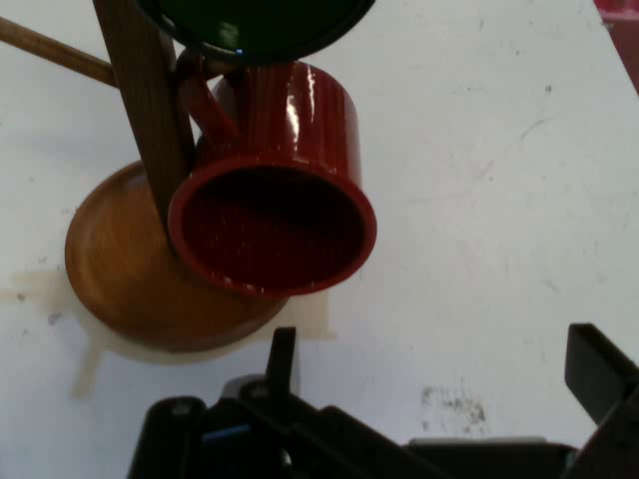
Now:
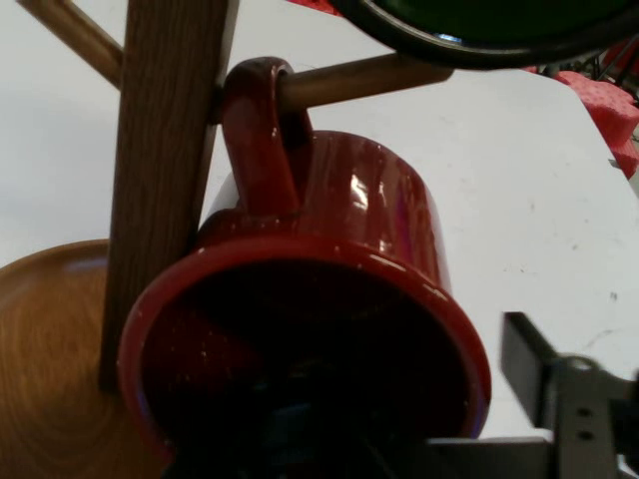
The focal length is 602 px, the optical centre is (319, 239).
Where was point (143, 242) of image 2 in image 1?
[163, 169]
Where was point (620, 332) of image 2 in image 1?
[549, 121]
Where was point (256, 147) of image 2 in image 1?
[202, 108]
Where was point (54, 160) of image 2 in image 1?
[90, 100]
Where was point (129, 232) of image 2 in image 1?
[153, 165]
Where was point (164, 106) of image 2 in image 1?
[145, 96]
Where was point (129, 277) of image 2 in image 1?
[163, 190]
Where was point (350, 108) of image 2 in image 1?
out of view
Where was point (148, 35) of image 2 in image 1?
[122, 63]
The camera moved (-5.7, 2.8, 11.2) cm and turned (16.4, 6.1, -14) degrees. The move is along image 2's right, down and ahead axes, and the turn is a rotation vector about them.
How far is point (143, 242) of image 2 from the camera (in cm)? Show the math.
Match in image 1: (163, 169)
Lens distortion: small
Corrected for the turn = (163, 169) rotated by (-16.4, -6.1, 14) degrees = (94, 296)
Disparity in y = 296 - 242 = 54 px
Pixels from centre = 296 - 239 = 57 px
Depth = (focal length * move down - pixels from centre * move ahead) / disparity = (602 * 2.8 - 57 * 11.2) / 54 = (1685.6 - 638.4) / 54 = 1047.2 / 54 = 19.4 cm
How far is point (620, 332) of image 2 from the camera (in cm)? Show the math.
Match in image 1: (549, 121)
Lens distortion: small
Corrected for the turn = (549, 121) rotated by (-16.4, -6.1, 14) degrees = (478, 344)
Disparity in x = 478 - 620 = -142 px
Pixels from centre = 478 - 319 = 159 px
Depth = (focal length * move right - pixels from centre * move ahead) / disparity = (602 * (-5.7) - 159 * 11.2) / (-142) = (-3431.4 - 1780.8) / (-142) = -5212.2 / (-142) = 36.7 cm
